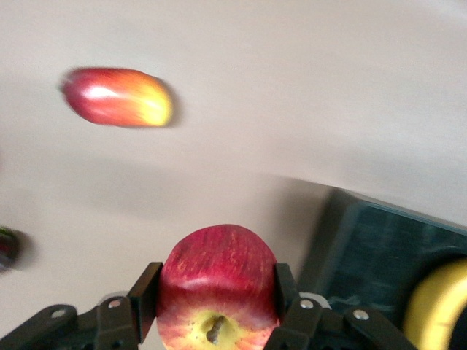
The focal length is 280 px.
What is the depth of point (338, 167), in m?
0.356
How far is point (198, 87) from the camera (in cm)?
34.3
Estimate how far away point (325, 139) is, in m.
0.349
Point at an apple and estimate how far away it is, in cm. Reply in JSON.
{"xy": [216, 288], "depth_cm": 12.6}
